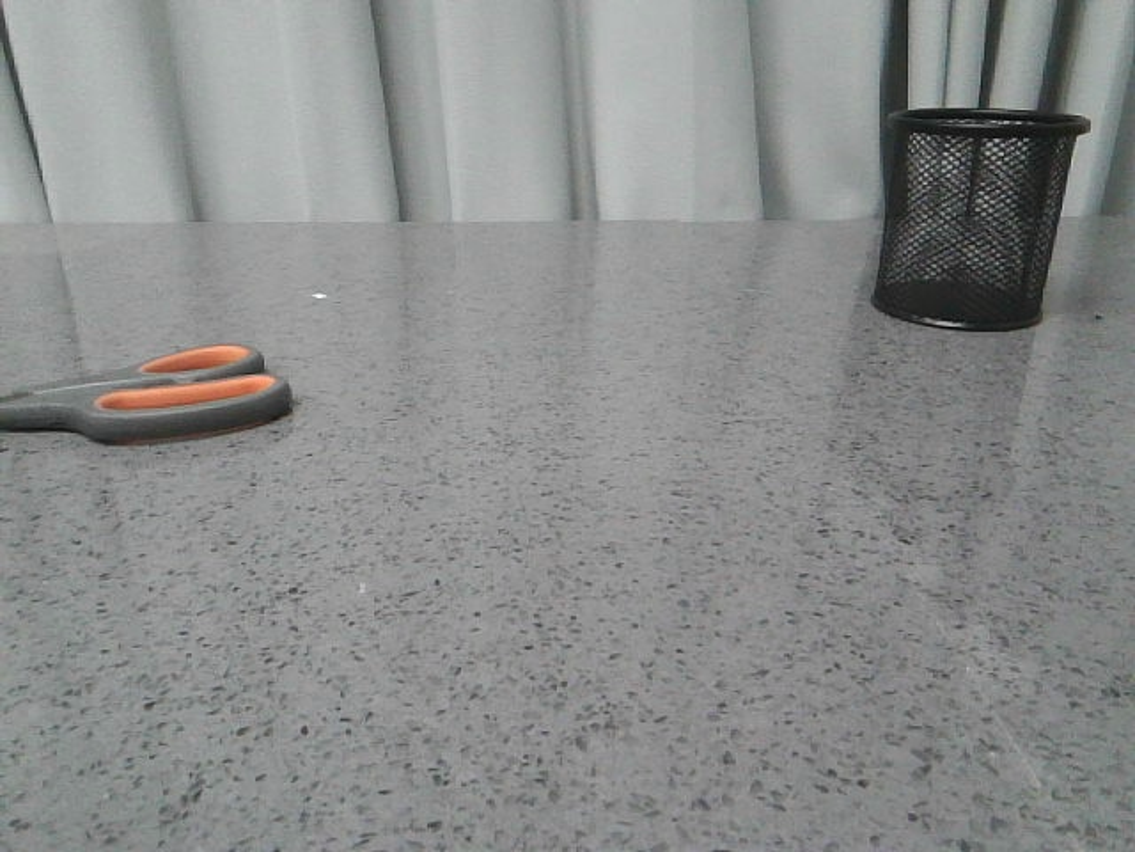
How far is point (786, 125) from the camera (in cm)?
69.6
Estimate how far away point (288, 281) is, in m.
0.733
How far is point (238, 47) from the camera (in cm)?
67.0
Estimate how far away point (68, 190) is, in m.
0.660
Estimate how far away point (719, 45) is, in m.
0.619
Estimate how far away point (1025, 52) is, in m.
0.653
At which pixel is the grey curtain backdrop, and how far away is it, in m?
(304, 109), 0.640 m
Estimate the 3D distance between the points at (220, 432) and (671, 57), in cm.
45.4
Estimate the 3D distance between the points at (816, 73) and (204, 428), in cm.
55.4
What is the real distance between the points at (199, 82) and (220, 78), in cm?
1.7
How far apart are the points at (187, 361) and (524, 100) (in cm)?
36.7
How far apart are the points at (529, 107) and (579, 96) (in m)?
0.070
